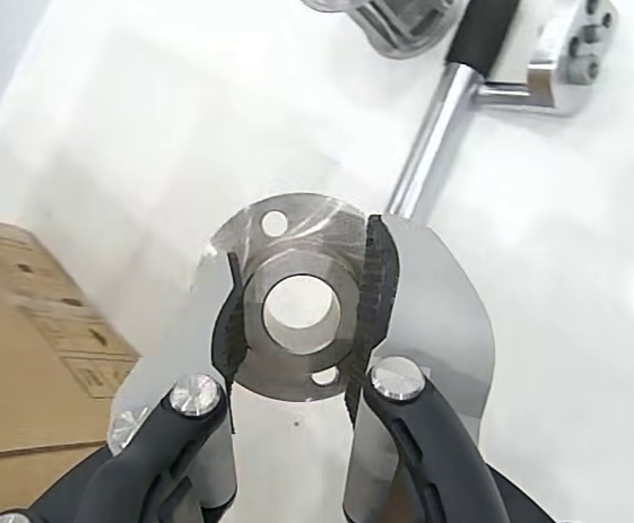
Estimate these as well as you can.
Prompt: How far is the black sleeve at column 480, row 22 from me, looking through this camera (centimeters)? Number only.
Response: 20.1

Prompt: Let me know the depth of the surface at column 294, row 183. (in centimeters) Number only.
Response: 25.9

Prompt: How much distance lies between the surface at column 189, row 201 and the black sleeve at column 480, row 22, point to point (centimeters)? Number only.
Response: 17.8

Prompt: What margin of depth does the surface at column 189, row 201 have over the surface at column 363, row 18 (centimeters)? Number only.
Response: 7.6

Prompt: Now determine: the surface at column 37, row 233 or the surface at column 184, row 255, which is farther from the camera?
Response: surface at column 37, row 233

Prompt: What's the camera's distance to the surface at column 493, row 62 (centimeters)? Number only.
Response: 20.6

